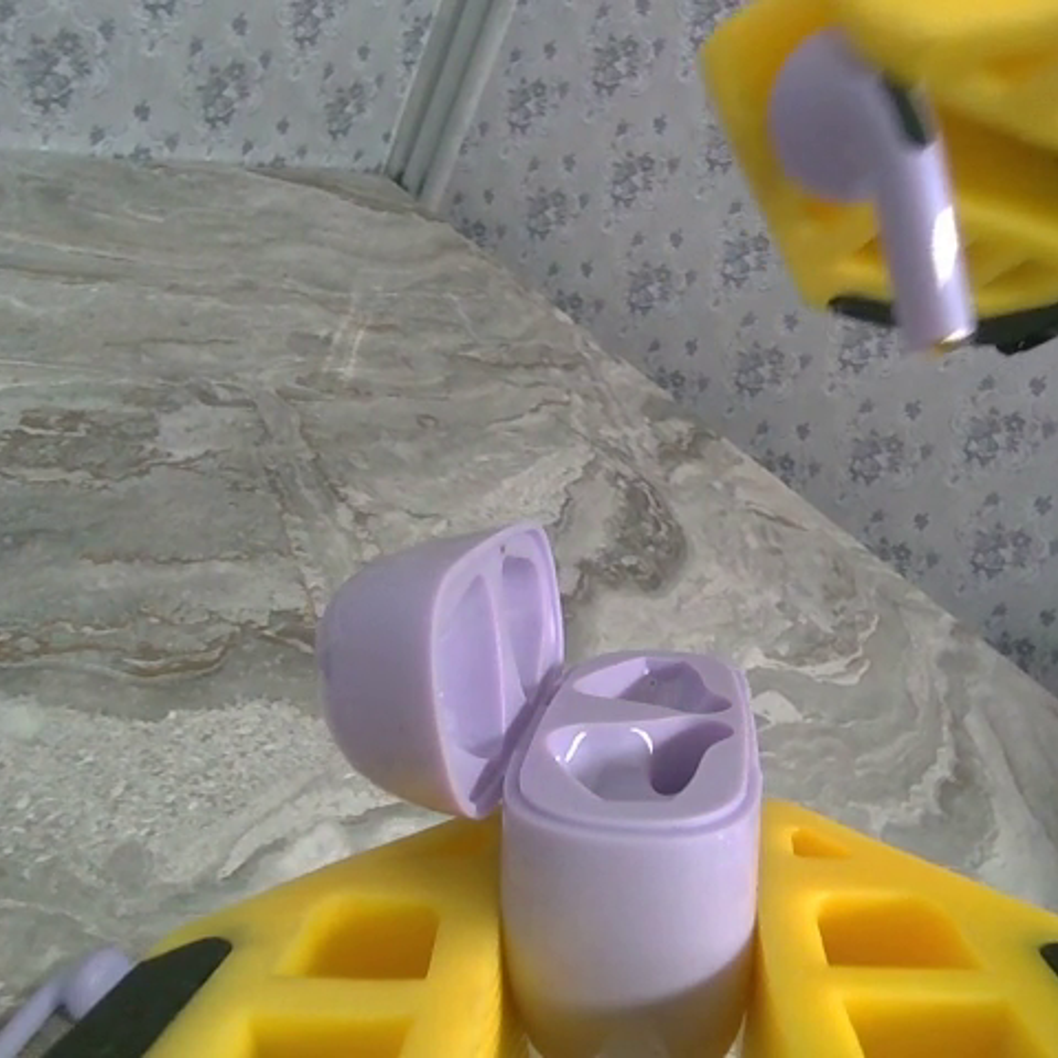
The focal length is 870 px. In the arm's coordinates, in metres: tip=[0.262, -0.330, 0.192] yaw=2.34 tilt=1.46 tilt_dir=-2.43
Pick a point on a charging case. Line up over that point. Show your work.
Charging case: at (631, 884)
Where the gripper would land: (631, 855)
Gap right in the image: about -0.012 m
Gap up in the image: about -0.021 m
Image right, in the arm's axes = (cos(yaw), sin(yaw)) = (cos(2.34), sin(2.34)) = (-0.696, 0.718)
Image up, in the arm's axes = (-sin(yaw), cos(yaw)) = (-0.718, -0.696)
Move = gap right * image right + gap up * image up = -0.012 * (-0.696, 0.718) + (-0.021) * (-0.718, -0.696) = (0.023, 0.006) m
Target = tip + move = (0.262, -0.330) + (0.023, 0.006) = (0.285, -0.324) m
Length of the move = sqrt(0.023^2 + 0.006^2) = 0.024 m
Lined up to begin with (within 0.02 m)? 0.024 >= 0.02, so no
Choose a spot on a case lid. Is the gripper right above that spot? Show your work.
Case lid: at (435, 664)
Where the gripper would land: (631, 855)
Gap right in the image: about -0.030 m
Gap up in the image: about -0.009 m, after correcting for the viewing angle (in raw pixels, the point is above the landing spot)
Image right, in the arm's axes = (cos(yaw), sin(yaw)) = (cos(2.34), sin(2.34)) = (-0.696, 0.718)
Image up, in the arm's axes = (-sin(yaw), cos(yaw)) = (-0.718, -0.696)
Move = gap right * image right + gap up * image up = -0.030 * (-0.696, 0.718) + (-0.009) * (-0.718, -0.696) = (0.027, -0.015) m
Target = tip + move = (0.262, -0.330) + (0.027, -0.015) = (0.289, -0.345) m
Length of the move = sqrt(0.027^2 + (-0.015)^2) = 0.031 m
Lined up (within 0.02 m)? 0.031 >= 0.02, so no
